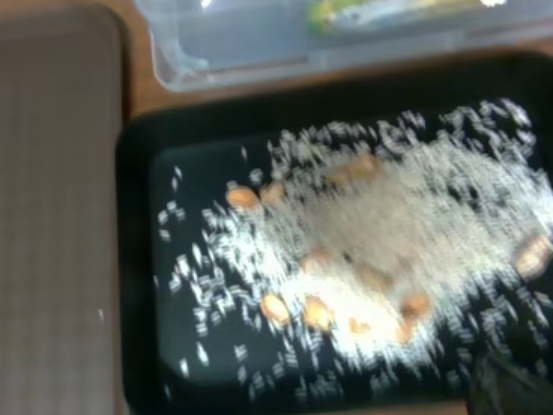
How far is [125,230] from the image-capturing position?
283 mm

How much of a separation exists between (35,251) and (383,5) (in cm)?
28.2

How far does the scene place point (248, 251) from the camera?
1.008 feet

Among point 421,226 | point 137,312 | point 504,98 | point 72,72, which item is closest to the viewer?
point 137,312

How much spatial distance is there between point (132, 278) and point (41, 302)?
7.5 cm

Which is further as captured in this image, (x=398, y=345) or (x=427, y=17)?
(x=427, y=17)

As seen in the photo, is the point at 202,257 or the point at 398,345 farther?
the point at 202,257

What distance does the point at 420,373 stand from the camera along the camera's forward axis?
0.282 meters

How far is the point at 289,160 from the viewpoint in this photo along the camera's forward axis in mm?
326

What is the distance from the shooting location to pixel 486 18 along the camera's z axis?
338 mm

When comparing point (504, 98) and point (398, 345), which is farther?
point (504, 98)

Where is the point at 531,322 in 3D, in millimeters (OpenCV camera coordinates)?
(142, 65, 289)

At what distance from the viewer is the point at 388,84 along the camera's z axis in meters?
0.313

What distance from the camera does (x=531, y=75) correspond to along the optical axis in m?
0.309

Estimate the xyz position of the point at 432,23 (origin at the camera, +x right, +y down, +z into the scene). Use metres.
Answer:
(0.101, -0.121, 0.335)

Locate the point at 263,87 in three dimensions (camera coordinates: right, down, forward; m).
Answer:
(-0.010, -0.082, 0.340)

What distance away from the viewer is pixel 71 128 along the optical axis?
341 mm

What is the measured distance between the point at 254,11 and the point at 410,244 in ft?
0.645

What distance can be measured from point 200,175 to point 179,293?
0.264 feet

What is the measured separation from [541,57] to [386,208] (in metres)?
0.119

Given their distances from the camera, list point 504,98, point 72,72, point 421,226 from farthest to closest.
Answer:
point 72,72
point 504,98
point 421,226

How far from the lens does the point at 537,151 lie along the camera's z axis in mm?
317

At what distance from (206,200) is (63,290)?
0.110 meters
